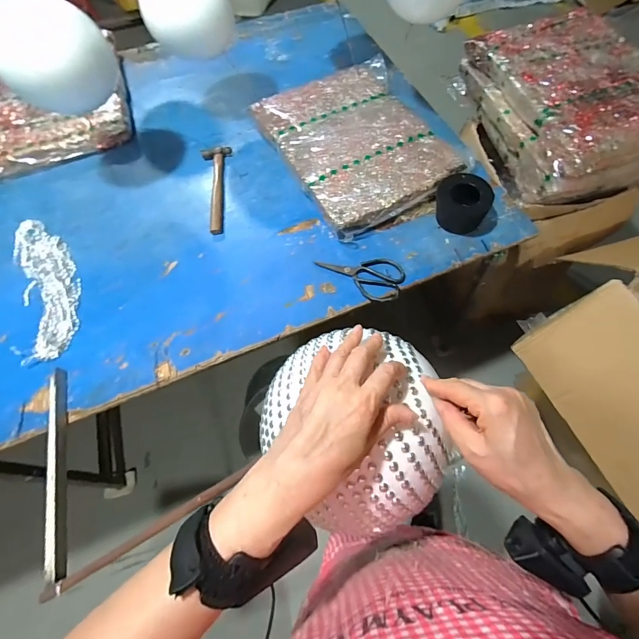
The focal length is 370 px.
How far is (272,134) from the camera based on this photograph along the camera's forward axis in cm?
92.5

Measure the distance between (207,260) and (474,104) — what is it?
871 mm

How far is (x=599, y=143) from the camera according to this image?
2.259 ft

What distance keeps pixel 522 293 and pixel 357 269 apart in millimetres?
1089

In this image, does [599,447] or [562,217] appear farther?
[562,217]

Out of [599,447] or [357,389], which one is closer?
[357,389]

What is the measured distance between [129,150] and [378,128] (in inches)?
26.69

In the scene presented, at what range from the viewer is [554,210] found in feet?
2.73

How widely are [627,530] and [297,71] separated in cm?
133.0

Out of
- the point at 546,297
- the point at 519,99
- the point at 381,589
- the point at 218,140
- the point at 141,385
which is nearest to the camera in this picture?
the point at 381,589

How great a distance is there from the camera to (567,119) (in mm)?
725

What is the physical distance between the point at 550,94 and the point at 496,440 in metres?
0.88

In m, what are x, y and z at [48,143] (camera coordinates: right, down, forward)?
(-0.699, -0.470, 1.018)

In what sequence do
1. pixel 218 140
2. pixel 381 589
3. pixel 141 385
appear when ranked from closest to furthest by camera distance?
1. pixel 381 589
2. pixel 141 385
3. pixel 218 140

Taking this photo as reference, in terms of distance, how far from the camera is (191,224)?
0.88m

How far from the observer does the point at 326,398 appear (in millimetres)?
286

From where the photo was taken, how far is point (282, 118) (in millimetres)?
948

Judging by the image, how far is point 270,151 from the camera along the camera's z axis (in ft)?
3.16

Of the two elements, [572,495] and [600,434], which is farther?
[600,434]

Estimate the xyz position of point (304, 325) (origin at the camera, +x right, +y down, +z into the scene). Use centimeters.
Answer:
(-2.4, 0.6, 72.3)

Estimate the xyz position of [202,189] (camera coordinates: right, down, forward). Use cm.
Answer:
(-28.0, -32.3, 91.7)

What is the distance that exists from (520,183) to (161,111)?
3.391 feet

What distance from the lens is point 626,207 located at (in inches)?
33.70
